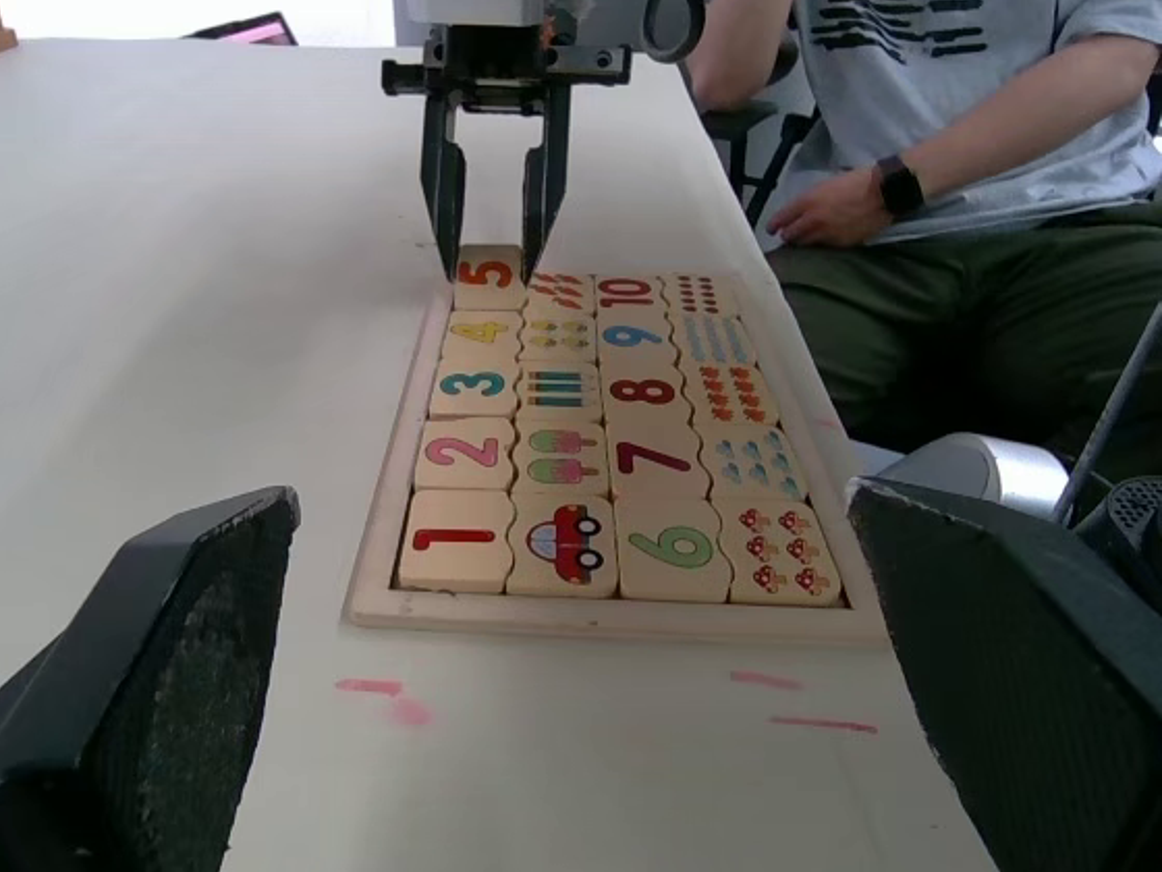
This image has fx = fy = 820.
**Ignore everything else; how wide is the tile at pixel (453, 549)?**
about 2.7 centimetres

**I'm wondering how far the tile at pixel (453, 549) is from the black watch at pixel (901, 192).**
about 87.6 centimetres

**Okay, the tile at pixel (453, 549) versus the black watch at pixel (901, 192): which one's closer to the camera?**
the tile

